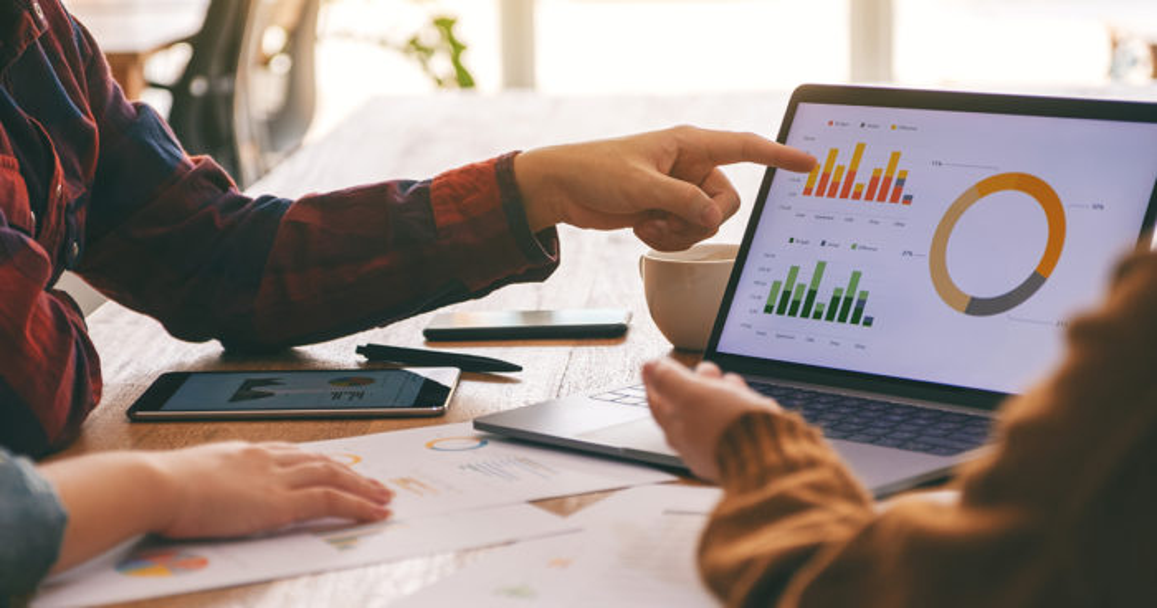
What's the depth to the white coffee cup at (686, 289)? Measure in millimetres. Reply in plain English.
In camera coordinates, the white coffee cup at (686, 289) has a depth of 1098 mm.
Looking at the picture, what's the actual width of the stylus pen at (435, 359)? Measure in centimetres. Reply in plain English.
Measured across, the stylus pen at (435, 359) comes to 0.8 cm.
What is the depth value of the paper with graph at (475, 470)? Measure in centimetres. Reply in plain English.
The distance from the camera to the paper with graph at (475, 470) is 90.7 cm.
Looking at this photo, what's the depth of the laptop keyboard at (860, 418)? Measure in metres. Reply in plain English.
Seen from the camera, the laptop keyboard at (860, 418) lies at a depth of 0.939 m.
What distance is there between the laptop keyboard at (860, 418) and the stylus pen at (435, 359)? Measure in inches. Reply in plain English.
In the real scene, the laptop keyboard at (860, 418) and the stylus pen at (435, 359) are separated by 10.3 in, point to point.
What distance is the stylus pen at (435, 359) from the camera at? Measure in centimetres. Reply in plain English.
In this image, the depth of the stylus pen at (435, 359) is roughly 109.6 cm.
